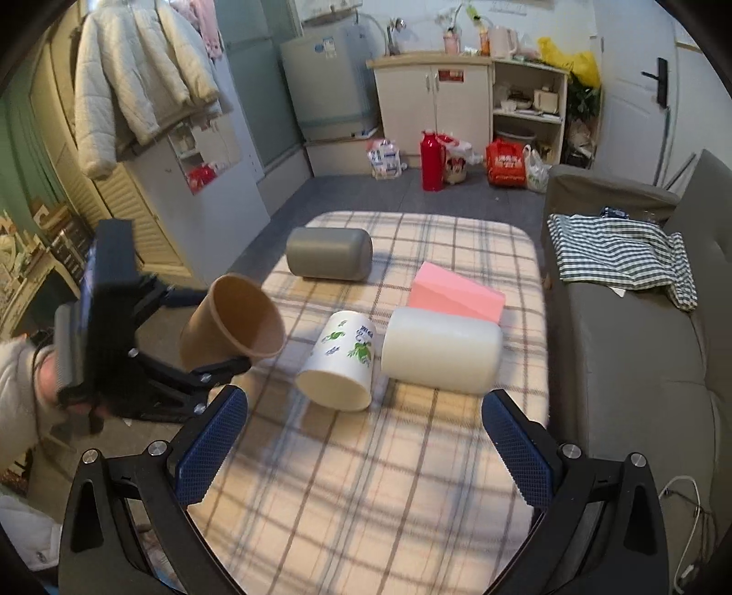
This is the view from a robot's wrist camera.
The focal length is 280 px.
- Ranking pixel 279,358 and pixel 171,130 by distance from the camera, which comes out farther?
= pixel 171,130
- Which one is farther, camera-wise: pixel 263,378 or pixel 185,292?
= pixel 263,378
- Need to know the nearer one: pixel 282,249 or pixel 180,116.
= pixel 180,116
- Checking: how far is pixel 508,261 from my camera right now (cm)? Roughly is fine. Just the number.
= 36
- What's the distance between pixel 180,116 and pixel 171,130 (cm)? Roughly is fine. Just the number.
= 15
